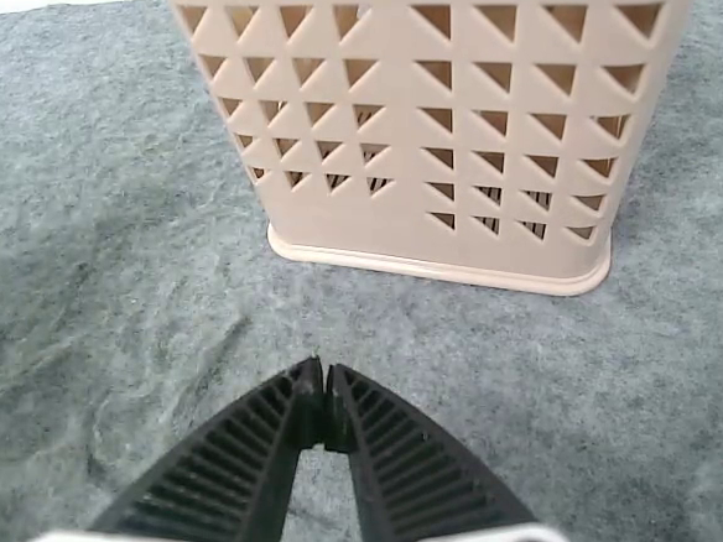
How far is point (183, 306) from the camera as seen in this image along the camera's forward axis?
22.9 centimetres

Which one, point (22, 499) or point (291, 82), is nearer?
point (291, 82)

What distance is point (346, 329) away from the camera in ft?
0.698

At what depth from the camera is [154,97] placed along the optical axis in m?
0.313

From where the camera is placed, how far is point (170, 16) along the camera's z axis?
0.363 meters

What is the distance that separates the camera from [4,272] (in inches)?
9.86

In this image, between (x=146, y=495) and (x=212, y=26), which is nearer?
(x=146, y=495)

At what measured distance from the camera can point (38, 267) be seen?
0.820 feet

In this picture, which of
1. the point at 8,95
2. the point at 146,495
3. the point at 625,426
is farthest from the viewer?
the point at 8,95

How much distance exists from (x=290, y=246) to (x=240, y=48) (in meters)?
0.094

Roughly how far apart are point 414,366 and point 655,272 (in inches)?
3.83

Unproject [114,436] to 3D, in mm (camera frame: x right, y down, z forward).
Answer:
(-88, 59, 200)

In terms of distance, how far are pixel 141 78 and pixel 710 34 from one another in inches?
12.20

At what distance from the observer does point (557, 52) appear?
13.7cm

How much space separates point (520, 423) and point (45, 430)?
16.8 centimetres

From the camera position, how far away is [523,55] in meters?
0.139

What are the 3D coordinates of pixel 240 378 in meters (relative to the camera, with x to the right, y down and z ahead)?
(-0.045, 0.040, 0.207)

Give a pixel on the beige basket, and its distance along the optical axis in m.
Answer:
(451, 131), 0.165 m
